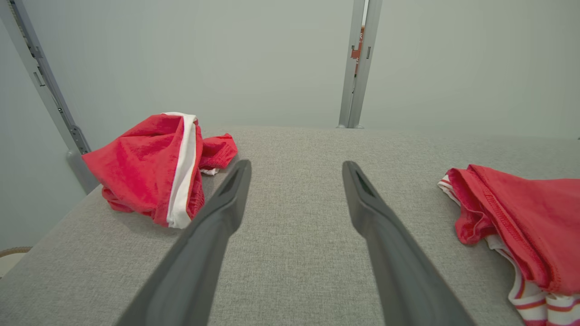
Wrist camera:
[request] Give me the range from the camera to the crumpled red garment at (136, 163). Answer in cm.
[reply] Looks like 24.9 centimeters.
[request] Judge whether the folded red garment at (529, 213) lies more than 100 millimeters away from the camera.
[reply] Yes.
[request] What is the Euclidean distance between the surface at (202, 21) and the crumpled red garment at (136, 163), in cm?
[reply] roughly 56.0 centimeters
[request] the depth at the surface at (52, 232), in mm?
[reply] Close to 248 millimeters.
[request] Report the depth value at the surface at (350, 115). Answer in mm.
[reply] About 781 millimeters.
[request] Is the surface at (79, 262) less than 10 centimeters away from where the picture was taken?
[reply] No.
